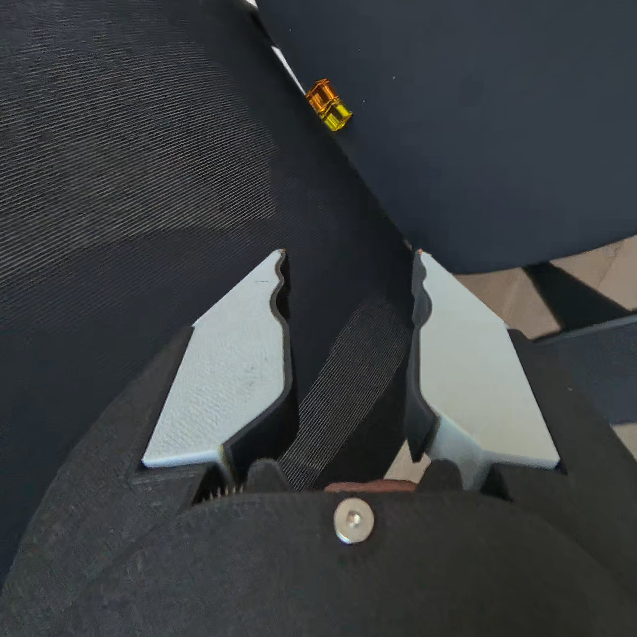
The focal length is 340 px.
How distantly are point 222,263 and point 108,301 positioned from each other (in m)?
0.067

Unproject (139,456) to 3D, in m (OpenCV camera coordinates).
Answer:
(-0.032, 0.024, 0.068)

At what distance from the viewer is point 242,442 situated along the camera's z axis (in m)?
0.069

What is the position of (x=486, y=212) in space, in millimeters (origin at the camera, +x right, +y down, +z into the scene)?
(204, -129, 379)

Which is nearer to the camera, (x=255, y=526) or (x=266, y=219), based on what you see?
(x=255, y=526)

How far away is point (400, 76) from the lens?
1.124 ft

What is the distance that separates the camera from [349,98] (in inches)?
15.01

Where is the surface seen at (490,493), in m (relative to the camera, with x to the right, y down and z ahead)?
(0.032, 0.032, 0.064)

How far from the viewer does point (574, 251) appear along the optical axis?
353 millimetres

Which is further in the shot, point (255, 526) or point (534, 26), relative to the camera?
point (534, 26)

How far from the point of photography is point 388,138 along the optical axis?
388 mm

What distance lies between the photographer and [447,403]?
2.81 inches

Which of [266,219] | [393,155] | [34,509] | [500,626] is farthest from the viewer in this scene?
[393,155]

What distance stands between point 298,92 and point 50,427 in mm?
378

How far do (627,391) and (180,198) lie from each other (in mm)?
343

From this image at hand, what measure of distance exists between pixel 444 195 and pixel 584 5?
0.202 meters

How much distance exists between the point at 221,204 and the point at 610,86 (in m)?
0.365

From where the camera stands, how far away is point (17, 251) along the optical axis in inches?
6.77

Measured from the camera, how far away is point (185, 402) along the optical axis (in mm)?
77

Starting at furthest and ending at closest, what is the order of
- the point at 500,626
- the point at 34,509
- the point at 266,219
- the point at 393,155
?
the point at 393,155 > the point at 266,219 > the point at 34,509 > the point at 500,626

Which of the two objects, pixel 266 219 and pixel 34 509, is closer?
pixel 34 509

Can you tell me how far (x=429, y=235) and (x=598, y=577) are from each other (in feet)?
1.412

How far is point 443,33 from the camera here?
30.4cm
